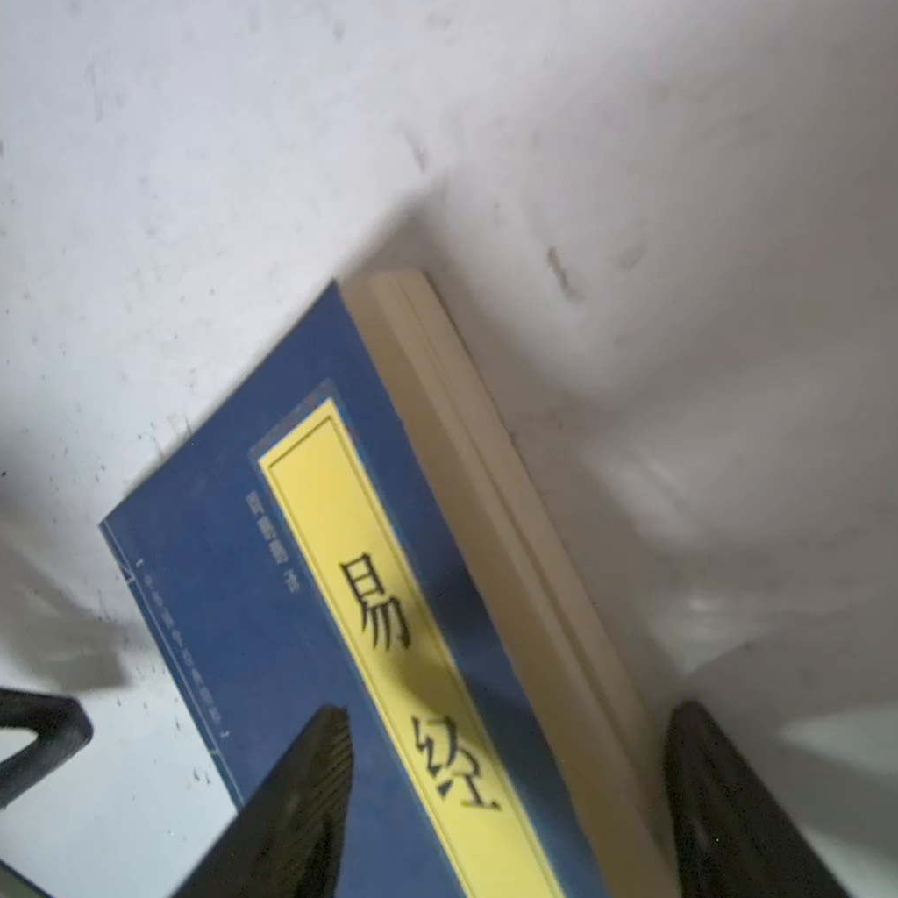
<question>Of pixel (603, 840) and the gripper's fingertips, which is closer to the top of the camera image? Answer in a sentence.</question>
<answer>The gripper's fingertips are nearer the top of the camera image than pixel (603, 840).</answer>
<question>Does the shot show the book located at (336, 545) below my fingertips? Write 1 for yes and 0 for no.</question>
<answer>0.</answer>
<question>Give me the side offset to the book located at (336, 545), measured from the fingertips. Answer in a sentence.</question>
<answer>Measured sideways from the fingers, the position of the book located at (336, 545) is 0.030 metres left.</answer>
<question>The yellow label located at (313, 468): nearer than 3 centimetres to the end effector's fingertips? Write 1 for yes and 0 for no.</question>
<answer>0</answer>
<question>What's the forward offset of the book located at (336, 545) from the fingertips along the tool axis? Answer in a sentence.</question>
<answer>Ignoring sideways offset, the book located at (336, 545) is ahead of the fingertips along the tool axis by 0.020 metres.</answer>
